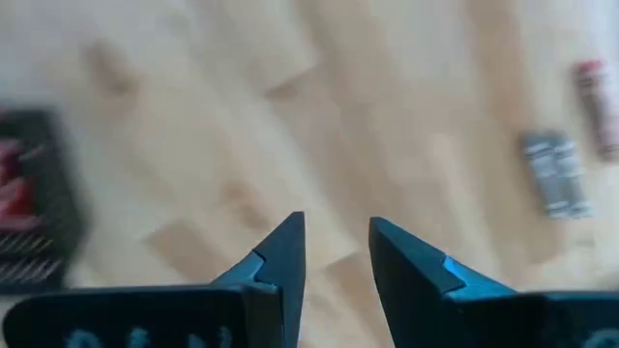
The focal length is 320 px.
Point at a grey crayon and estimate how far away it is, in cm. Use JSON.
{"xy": [554, 174], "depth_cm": 24.8}
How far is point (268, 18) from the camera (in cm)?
17.8
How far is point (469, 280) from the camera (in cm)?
6.4
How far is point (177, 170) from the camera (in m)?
0.212
